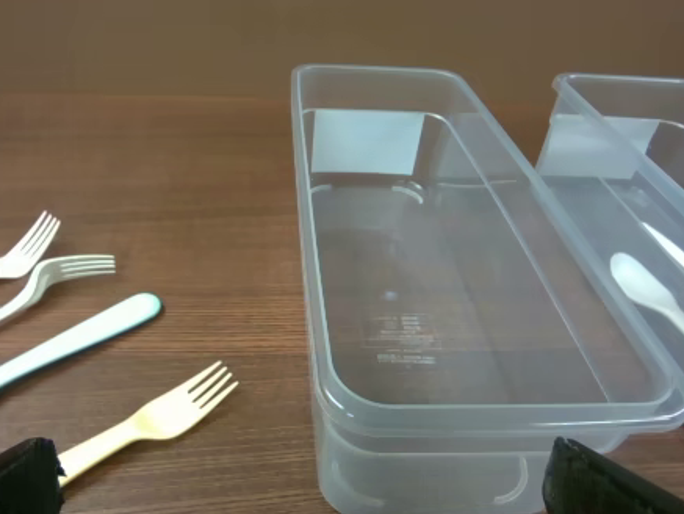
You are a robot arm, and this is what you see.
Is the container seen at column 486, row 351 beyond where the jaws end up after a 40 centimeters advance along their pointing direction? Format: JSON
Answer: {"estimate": false}
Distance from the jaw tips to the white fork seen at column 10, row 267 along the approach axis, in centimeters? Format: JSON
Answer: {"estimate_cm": 23.7}
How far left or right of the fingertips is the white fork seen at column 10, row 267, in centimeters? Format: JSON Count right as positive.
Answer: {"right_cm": -19.8}
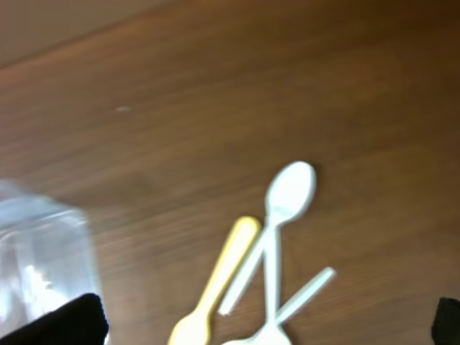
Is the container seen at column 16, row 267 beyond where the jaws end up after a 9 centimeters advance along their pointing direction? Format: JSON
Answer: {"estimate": true}
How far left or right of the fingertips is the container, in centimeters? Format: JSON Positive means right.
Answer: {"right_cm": -27.0}
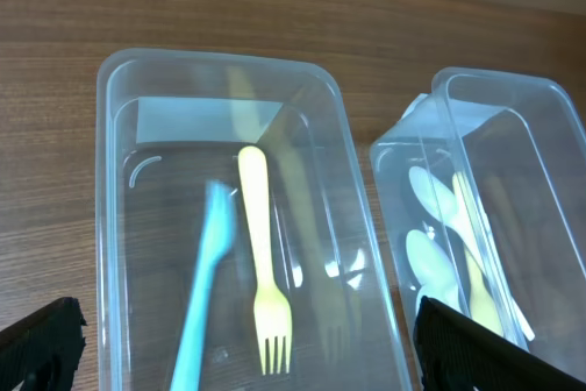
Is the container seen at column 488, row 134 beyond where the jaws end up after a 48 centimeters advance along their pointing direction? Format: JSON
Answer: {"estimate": false}
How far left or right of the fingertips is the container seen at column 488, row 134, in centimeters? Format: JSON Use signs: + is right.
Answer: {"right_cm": 21.6}
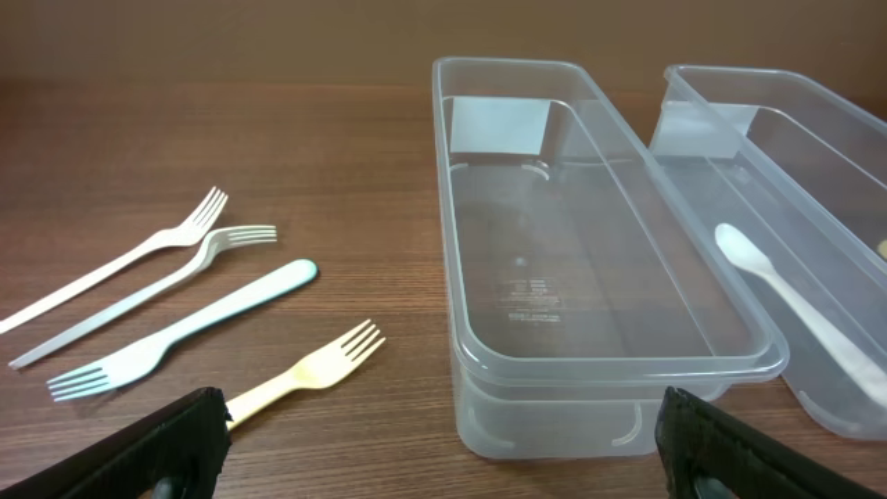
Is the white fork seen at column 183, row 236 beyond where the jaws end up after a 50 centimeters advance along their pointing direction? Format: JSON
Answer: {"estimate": false}
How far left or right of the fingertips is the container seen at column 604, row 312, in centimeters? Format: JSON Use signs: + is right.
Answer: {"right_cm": 11.1}
